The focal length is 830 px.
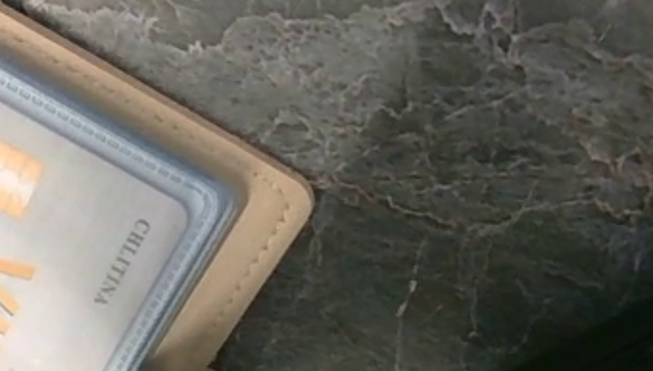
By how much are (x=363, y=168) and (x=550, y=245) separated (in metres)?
0.031

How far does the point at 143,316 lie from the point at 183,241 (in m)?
0.015

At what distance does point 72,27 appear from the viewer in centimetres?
12.5

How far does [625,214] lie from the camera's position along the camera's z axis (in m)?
0.131

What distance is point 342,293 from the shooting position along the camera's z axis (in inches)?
5.50

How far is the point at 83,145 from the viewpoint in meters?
0.126

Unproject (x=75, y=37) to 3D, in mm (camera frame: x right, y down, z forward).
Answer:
(-38, -23, 126)

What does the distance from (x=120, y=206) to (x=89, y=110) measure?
0.015m

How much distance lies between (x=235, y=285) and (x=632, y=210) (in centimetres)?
6.1

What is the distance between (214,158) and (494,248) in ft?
0.151

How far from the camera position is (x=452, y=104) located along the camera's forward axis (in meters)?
0.127

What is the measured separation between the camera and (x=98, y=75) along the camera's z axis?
0.126 metres

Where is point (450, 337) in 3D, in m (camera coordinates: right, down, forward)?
(0.020, 0.026, 0.141)

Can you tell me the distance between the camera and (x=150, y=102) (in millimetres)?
127

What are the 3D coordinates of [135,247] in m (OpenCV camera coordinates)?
(-0.031, 0.010, 0.130)

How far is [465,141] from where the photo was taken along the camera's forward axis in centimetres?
12.9

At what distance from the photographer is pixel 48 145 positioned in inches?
4.94
